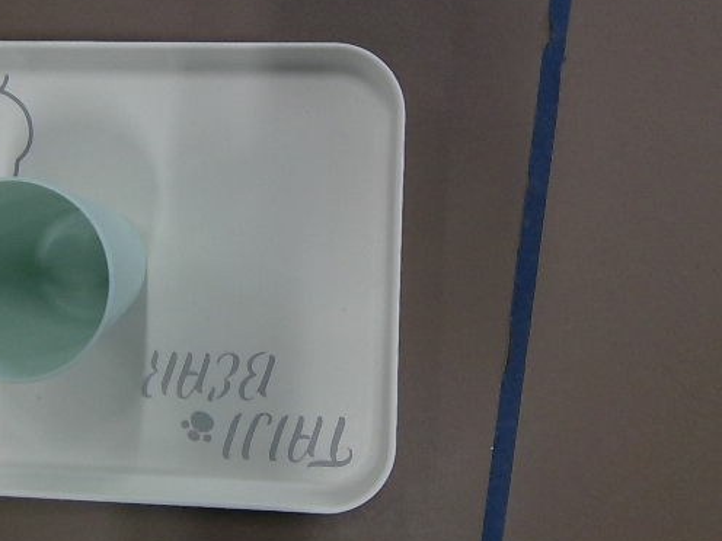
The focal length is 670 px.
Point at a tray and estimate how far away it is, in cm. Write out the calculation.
Pixel: (239, 390)
Edges: (106, 499), (109, 44)
Size in the image = √((109 − 106)² + (499 − 44)²) = 455 px
True size ≈ 22.2 cm
Depth = focal length × true size ÷ size in the image = 670 × 22.2 ÷ 455 = 32.7 cm
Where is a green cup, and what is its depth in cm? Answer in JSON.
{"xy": [32, 269], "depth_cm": 32.4}
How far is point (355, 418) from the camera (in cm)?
32.4
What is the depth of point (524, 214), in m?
0.319
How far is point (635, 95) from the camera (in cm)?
31.5
